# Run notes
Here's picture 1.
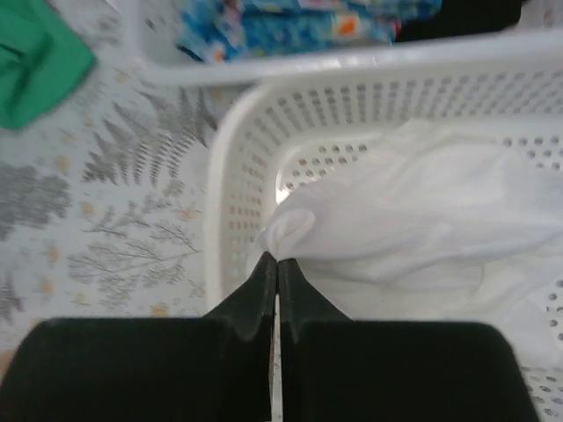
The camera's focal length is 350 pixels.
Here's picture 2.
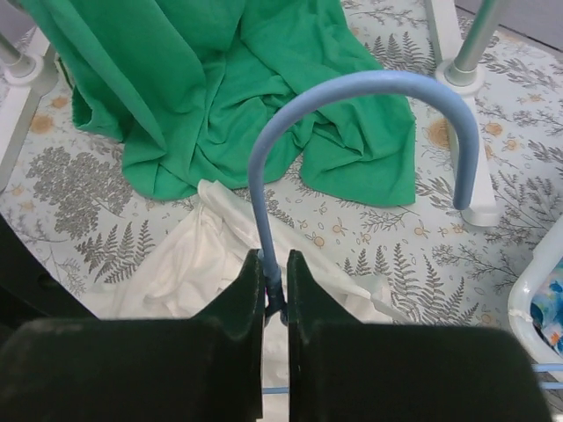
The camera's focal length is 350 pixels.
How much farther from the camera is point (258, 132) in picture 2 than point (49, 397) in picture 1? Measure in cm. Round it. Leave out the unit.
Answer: 35
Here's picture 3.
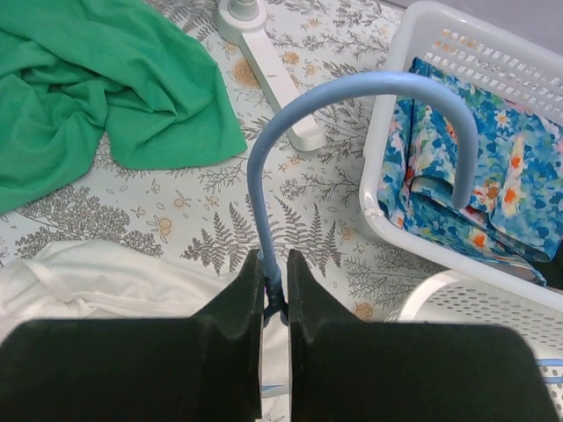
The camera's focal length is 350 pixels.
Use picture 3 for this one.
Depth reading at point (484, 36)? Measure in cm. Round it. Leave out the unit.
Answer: 35
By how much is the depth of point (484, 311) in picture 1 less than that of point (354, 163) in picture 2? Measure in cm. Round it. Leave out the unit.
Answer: 13
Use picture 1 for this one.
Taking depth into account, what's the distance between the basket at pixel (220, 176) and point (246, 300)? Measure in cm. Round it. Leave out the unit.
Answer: 16
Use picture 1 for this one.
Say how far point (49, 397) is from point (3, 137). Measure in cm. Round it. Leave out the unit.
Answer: 45
